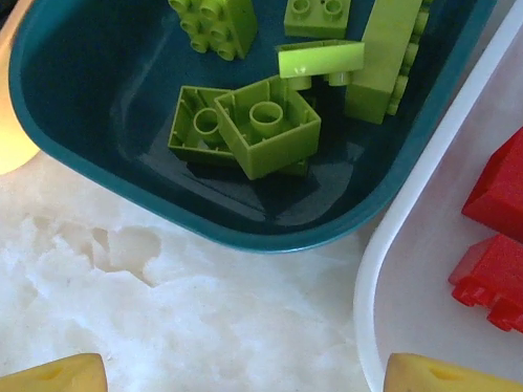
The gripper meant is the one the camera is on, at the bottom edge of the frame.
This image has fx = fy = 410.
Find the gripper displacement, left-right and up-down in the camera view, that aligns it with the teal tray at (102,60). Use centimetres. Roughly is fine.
Left by 7cm, up by 5cm.
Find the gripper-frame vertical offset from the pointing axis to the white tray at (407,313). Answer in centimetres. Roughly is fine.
Down by 4cm.
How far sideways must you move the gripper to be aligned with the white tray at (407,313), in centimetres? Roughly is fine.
Right by 7cm.
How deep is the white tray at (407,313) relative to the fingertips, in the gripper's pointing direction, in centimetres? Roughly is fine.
Approximately 7cm.
